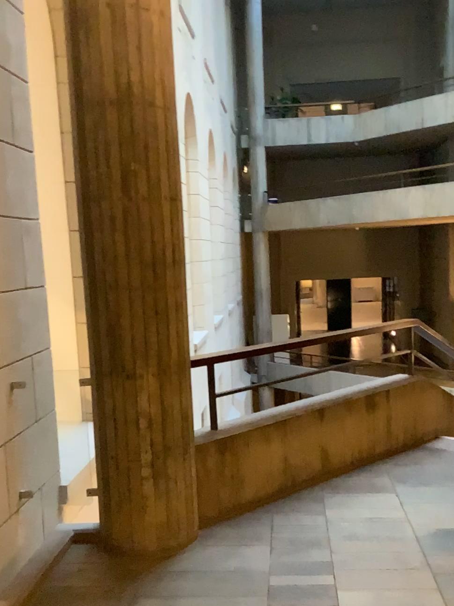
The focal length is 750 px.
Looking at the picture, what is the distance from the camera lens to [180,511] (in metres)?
3.84

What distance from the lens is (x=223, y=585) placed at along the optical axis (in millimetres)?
3347

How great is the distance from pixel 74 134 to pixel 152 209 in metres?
0.50

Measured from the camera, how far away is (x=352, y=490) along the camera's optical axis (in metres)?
4.60

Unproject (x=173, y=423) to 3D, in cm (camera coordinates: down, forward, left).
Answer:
(61, 377, 27)

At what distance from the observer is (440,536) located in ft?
12.4

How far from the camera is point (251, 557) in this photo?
366cm

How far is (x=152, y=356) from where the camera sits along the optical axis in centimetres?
370

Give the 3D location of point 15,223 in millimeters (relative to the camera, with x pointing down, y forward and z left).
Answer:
(-423, 4049, 1127)

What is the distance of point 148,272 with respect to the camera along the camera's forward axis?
368 cm

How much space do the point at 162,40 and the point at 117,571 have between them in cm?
255

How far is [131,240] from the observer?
366cm

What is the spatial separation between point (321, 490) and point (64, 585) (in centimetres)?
184

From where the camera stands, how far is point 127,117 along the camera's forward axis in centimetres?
361

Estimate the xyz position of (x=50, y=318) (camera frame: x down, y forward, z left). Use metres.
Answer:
(0.09, 4.61, 1.08)
